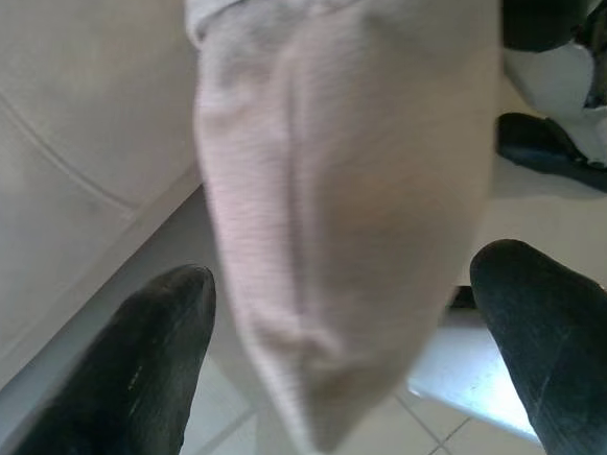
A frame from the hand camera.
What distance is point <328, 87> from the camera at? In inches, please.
That's 3.5 in.

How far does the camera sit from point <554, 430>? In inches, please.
2.8 in, roughly.

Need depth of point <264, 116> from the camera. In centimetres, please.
That's 9.4 cm.

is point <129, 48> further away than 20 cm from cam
yes

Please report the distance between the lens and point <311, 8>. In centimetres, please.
Maybe 9.2 cm.

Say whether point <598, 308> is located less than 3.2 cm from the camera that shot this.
no

